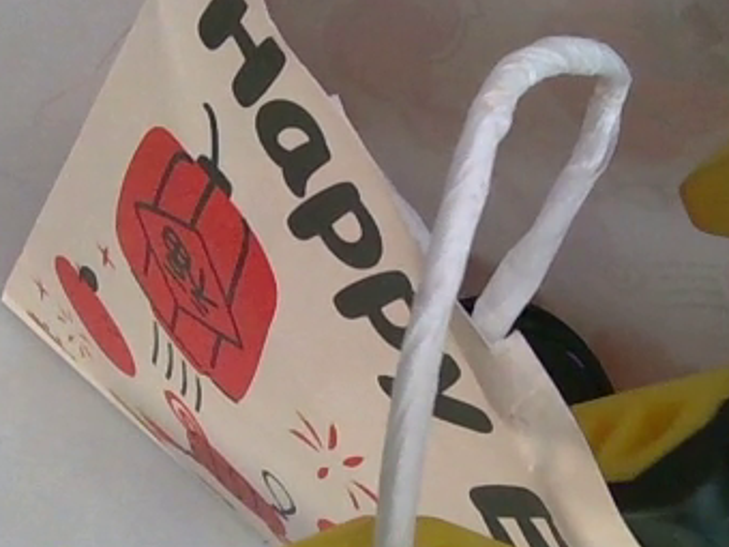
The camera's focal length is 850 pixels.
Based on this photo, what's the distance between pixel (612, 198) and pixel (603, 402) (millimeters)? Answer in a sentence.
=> Taking depth into account, pixel (612, 198) and pixel (603, 402) are 130mm apart.
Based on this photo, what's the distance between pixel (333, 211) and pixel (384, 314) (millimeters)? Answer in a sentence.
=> Taking depth into account, pixel (333, 211) and pixel (384, 314) are 16mm apart.
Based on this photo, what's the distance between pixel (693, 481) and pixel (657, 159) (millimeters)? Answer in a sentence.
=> Taking depth into account, pixel (693, 481) and pixel (657, 159) are 147mm apart.
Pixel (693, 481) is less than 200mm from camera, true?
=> Yes
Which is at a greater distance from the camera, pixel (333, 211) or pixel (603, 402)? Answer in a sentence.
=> Out of pixel (333, 211) and pixel (603, 402), the one further from the camera is pixel (603, 402).
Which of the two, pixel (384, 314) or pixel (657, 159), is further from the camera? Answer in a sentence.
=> In this photo, of pixel (384, 314) and pixel (657, 159), the more distant one is pixel (657, 159).
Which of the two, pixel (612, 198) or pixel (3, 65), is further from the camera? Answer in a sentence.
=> Seen from the camera, of pixel (612, 198) and pixel (3, 65) the further one is pixel (3, 65).
